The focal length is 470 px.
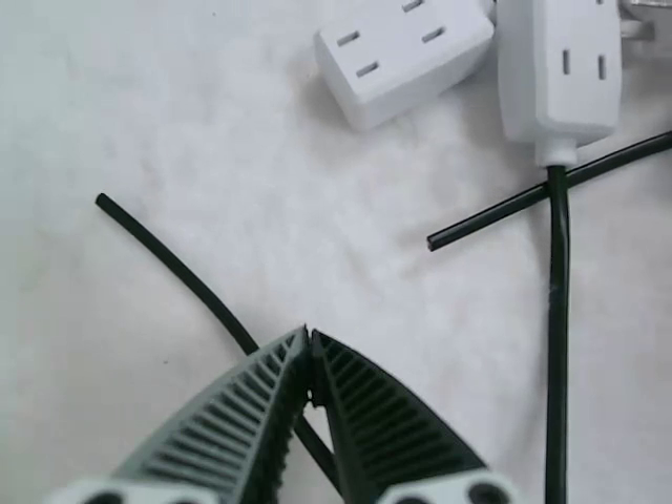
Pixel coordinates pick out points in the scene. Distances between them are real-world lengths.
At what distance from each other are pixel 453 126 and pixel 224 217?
0.274 feet

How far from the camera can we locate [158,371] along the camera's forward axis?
14.9 centimetres

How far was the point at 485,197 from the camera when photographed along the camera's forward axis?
15.5 cm

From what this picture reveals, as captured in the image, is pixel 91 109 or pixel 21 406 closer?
pixel 21 406

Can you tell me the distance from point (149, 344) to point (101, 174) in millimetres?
61

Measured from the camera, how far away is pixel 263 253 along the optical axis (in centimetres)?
15.8

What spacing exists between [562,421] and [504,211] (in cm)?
6.5

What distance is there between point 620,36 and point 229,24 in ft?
0.432

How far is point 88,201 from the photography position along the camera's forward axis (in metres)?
0.162

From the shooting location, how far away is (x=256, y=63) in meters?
0.172

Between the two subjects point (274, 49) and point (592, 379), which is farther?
point (274, 49)

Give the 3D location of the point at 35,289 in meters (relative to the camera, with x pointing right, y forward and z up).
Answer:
(-0.098, 0.154, -0.012)

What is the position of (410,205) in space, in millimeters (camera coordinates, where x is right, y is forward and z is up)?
(24, 157, 15)

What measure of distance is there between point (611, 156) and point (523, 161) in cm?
2.7

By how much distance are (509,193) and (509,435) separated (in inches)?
2.94

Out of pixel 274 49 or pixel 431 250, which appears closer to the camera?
pixel 431 250

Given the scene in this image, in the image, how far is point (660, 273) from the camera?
5.73 inches

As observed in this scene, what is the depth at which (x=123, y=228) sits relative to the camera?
15.9 centimetres

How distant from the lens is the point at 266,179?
0.535 ft

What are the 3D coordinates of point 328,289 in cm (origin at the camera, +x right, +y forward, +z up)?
(-0.3, 15.4, -1.2)

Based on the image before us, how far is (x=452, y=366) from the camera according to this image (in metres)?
0.146
